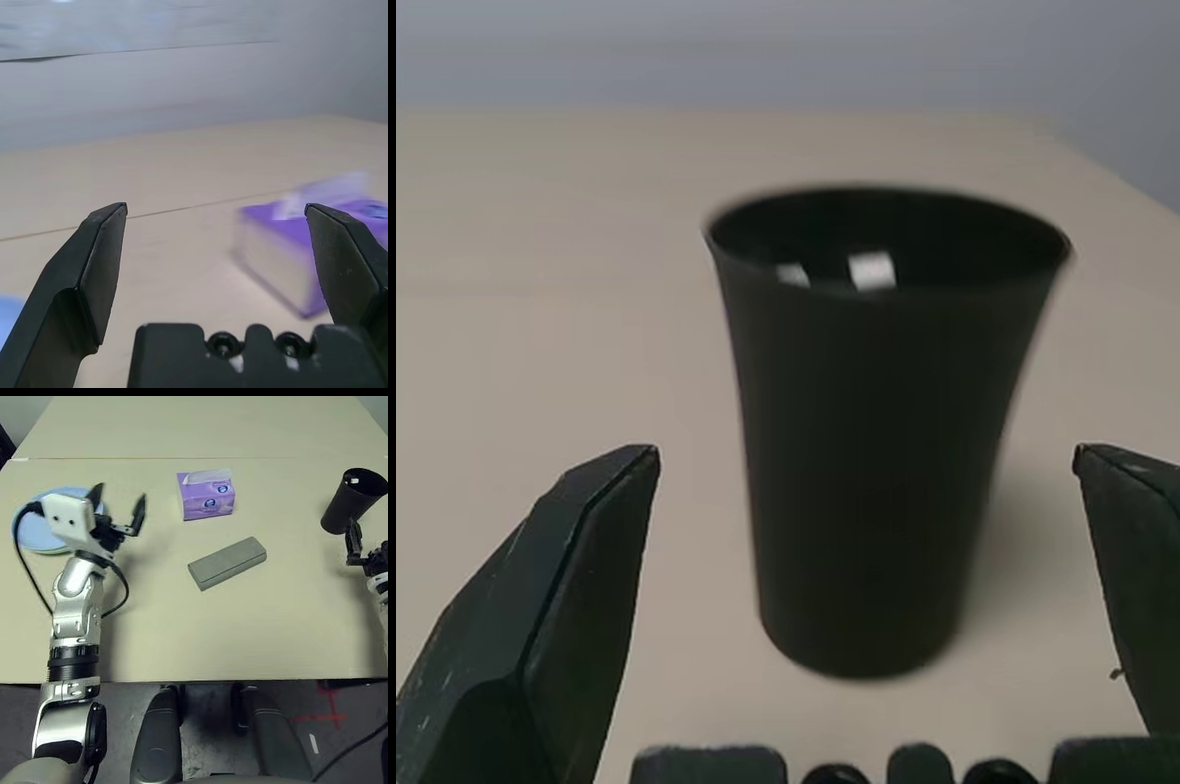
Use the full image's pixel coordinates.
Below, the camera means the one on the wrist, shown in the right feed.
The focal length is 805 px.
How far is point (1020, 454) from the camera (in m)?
0.320
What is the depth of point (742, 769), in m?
0.062
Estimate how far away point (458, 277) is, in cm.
47.6
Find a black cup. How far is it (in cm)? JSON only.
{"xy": [881, 425], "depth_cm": 17.5}
